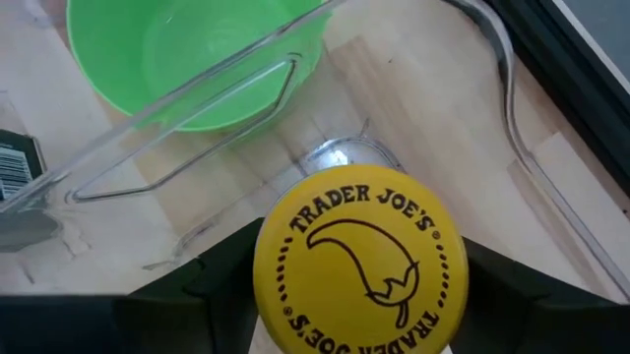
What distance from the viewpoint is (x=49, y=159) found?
0.617ft

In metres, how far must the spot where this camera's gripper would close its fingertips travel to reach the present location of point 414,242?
0.04

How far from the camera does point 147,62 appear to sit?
7.32 inches

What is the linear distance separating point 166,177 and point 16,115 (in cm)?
10.1

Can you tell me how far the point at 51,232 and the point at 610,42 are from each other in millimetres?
348

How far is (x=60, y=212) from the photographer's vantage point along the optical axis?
18.4cm

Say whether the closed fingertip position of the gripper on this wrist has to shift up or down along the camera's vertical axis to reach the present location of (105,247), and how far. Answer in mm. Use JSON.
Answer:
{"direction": "down", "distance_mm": 20}

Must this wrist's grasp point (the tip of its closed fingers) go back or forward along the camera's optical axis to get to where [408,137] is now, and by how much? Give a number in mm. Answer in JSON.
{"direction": "forward", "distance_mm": 78}

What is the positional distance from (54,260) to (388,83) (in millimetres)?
219

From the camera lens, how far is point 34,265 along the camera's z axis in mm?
180

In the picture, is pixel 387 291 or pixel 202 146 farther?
pixel 202 146

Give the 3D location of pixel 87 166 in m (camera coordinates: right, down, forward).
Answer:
(-0.135, -0.008, 0.187)

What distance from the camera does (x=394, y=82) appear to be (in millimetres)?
192

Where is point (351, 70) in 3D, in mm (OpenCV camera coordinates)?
(22, -66, 193)

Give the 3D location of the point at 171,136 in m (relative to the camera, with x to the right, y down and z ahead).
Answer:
(-0.085, -0.026, 0.189)

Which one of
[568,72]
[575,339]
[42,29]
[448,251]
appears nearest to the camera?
[575,339]

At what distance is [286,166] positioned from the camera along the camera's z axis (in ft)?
0.61

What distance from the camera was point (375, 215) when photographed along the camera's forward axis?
0.07 m

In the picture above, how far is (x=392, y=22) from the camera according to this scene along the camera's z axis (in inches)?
7.72

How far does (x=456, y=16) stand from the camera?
19.6 centimetres

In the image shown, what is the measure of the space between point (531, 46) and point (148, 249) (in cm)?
25.0

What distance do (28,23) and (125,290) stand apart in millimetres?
177

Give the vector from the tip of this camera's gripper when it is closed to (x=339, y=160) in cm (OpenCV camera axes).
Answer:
(0.3, -2.9, 7.7)

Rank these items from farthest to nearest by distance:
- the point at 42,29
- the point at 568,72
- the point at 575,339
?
the point at 42,29
the point at 568,72
the point at 575,339

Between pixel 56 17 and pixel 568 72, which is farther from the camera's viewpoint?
pixel 56 17

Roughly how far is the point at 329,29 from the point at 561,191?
16.7 centimetres

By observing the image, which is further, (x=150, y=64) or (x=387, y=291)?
(x=150, y=64)
